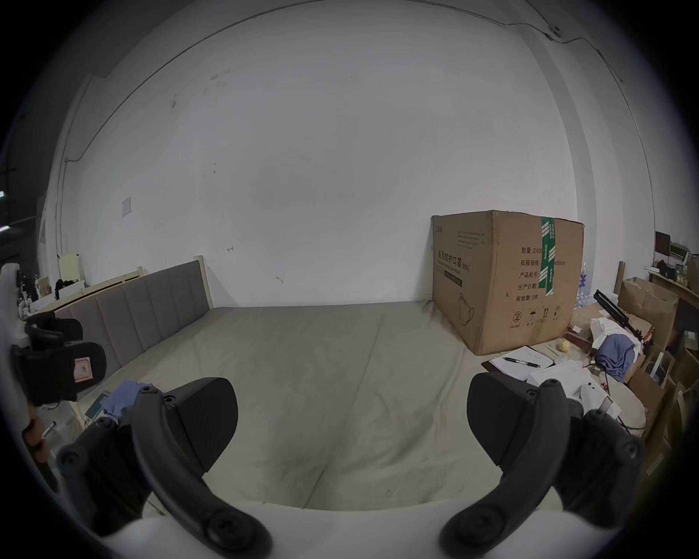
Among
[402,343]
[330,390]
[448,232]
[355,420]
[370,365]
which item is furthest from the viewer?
[448,232]

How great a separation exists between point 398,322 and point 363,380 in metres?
0.411

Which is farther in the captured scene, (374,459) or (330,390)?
(330,390)

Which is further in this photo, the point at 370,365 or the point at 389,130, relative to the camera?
the point at 389,130

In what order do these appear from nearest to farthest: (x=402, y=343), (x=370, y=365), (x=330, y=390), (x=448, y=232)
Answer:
(x=330, y=390) < (x=370, y=365) < (x=402, y=343) < (x=448, y=232)

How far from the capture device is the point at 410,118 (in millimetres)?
924

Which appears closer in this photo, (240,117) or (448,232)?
(448,232)

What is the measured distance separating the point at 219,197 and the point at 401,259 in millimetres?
1215

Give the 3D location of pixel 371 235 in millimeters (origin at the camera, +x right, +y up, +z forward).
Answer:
(126, 247, 1123)

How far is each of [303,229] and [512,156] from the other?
1422mm

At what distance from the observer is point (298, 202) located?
110.2cm

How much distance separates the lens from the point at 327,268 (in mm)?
1183

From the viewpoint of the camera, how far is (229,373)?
1.937ft

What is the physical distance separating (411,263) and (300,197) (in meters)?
0.736

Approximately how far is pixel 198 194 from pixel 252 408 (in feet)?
4.557

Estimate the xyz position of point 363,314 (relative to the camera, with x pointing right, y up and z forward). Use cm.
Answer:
(7.2, -17.7, 104.5)

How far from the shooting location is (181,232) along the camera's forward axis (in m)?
1.184

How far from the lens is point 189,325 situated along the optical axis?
3.190 feet

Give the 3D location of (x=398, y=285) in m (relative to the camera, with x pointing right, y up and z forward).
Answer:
(0.287, -0.035, 1.180)

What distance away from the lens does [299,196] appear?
1093mm

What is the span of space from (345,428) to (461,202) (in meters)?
1.197

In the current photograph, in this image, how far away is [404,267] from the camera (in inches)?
45.41

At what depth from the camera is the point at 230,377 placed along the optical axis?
571mm
